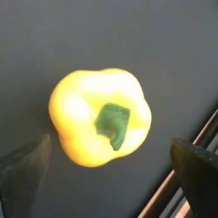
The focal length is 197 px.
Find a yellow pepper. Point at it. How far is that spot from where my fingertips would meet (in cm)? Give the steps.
Where the fingertips would meet: pixel (113, 143), depth: about 10.9 cm
Yellow pepper: pixel (99, 116), depth: about 13.4 cm
Forward = object depth - fingertip depth = 13.4 - 10.9 = 2.5 cm
Right of the fingertips: about -0.7 cm
Down from the fingertips: about -1.4 cm
Straight-line distance = sqrt(forward^2 + right^2 + down^2) = sqrt(2.5^2 + (-0.7)^2 + (-1.4)^2) = 2.9 cm
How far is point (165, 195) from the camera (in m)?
0.24
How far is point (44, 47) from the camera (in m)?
0.19
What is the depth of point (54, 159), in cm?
20.5
